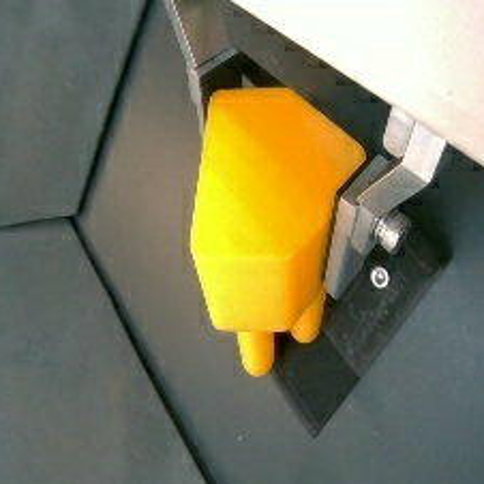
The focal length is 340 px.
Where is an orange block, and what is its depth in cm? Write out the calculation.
Location: (273, 170)
Endpoints: (196, 212), (324, 247)
Size in pixels = sqrt((324 - 196)^2 + (247 - 212)^2) = 133 px
Actual size ≈ 4.8 cm
Distance = focal length * actual size / size in pixels = 340 * 4.8 / 133 = 12.3 cm
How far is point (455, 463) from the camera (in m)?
0.190
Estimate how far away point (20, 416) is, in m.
0.296
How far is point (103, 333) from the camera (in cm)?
32.6
